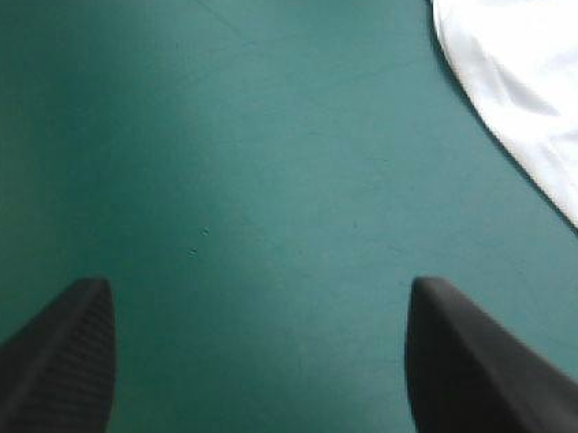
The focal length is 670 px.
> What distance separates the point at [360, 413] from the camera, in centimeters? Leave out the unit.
37
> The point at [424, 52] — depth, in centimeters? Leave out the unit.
43
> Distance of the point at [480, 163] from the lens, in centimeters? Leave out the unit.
41
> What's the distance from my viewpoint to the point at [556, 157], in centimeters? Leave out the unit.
40
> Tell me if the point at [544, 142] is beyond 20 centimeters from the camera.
yes
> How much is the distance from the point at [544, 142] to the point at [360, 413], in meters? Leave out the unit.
0.19
